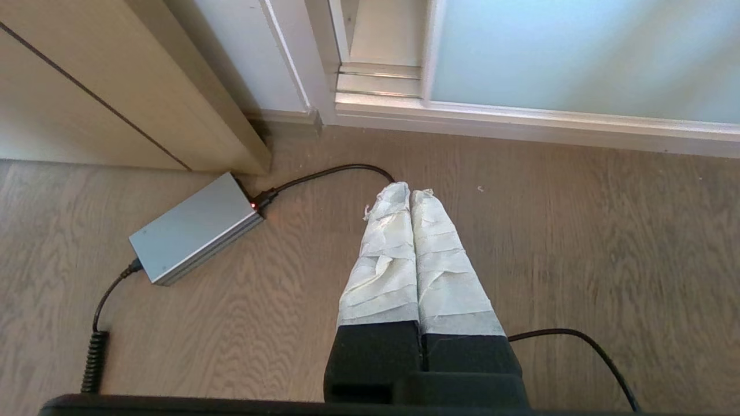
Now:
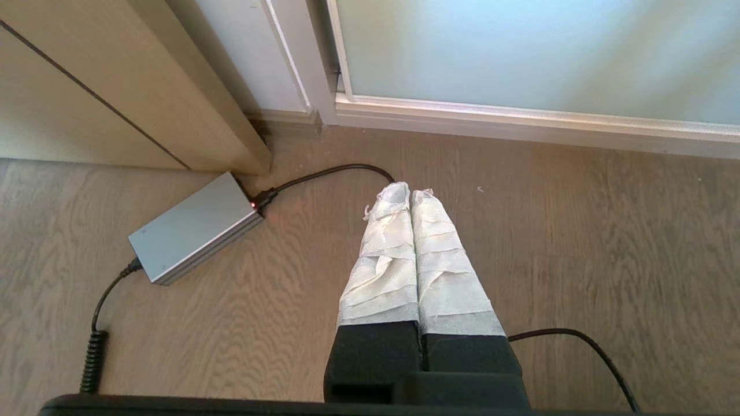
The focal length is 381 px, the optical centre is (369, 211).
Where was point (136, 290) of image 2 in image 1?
[136, 290]
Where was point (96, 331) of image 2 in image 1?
[97, 332]
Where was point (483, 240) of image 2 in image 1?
[483, 240]
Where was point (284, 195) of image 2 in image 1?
[284, 195]
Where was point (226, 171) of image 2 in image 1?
[226, 171]
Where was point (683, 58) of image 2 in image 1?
[683, 57]
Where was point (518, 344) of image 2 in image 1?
[519, 344]
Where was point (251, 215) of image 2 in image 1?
[251, 215]
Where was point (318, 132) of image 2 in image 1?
[318, 132]
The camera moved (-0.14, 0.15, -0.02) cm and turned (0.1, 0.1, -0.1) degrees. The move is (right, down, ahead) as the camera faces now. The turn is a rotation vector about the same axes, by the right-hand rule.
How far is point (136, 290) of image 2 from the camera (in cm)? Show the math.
Same point in image 1: (136, 290)
Lens distortion: small
With the camera's turn undone = (136, 290) rotated by (-0.1, -0.1, 0.1) degrees = (135, 290)
Shift in x = 135 - 136 = -1 px, too small to triangulate
Depth ≈ 68.8 cm
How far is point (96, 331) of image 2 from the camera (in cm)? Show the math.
Same point in image 1: (97, 332)
Lens distortion: small
With the camera's turn undone = (97, 332) rotated by (-0.1, -0.1, 0.1) degrees = (96, 332)
Shift in y = 332 - 331 = 1 px, too small to triangulate
Depth ≈ 65.1 cm
